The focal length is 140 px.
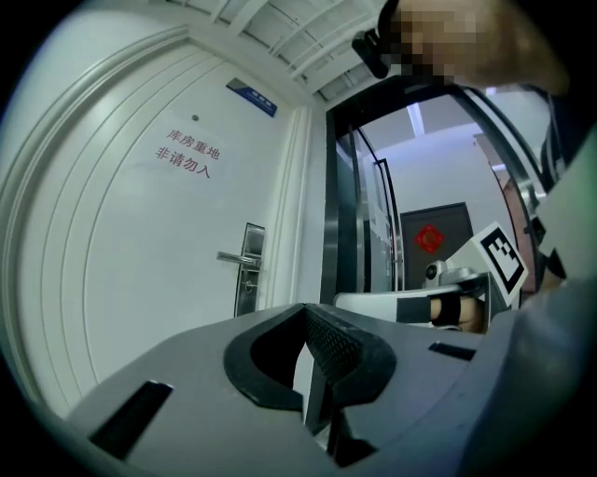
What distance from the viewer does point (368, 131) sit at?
348.8 centimetres

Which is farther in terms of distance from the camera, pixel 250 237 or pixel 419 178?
pixel 419 178

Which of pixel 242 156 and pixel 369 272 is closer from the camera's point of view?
pixel 242 156

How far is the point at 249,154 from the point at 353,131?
809 mm

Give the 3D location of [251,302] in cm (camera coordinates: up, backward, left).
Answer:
(-20.9, -41.5, 15.6)

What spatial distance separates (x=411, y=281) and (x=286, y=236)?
3599mm

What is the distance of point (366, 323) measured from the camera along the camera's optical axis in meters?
0.073

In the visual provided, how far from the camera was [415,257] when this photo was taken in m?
2.792

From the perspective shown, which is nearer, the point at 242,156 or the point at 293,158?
the point at 242,156

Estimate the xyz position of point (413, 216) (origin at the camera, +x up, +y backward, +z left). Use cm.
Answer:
(53.6, -302.3, -292.3)

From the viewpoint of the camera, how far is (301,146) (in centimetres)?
66.6

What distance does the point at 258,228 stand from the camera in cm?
48.5

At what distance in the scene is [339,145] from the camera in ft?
2.895

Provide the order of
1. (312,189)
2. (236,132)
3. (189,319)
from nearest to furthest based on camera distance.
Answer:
(189,319) → (236,132) → (312,189)

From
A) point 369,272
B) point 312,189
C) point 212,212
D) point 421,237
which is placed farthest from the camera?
point 421,237

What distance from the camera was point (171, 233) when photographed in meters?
0.290

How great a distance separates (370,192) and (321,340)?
1018 millimetres

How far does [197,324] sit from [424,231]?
13.681 ft

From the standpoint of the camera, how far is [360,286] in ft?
1.810

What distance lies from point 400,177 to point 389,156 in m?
0.894

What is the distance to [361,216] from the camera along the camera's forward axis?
2.127 feet

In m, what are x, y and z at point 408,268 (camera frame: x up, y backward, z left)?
(-0.751, -2.831, -2.576)

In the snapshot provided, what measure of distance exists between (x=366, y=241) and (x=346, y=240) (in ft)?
0.374
